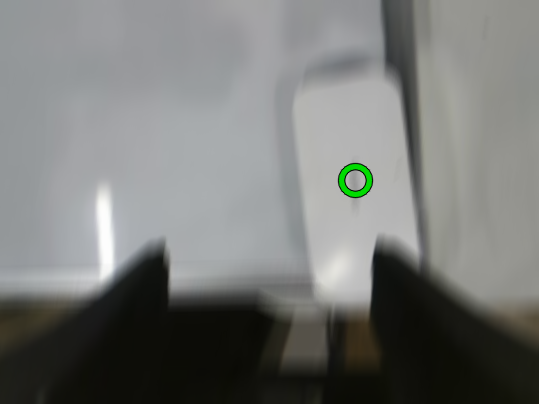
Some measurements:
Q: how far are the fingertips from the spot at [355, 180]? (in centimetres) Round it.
12

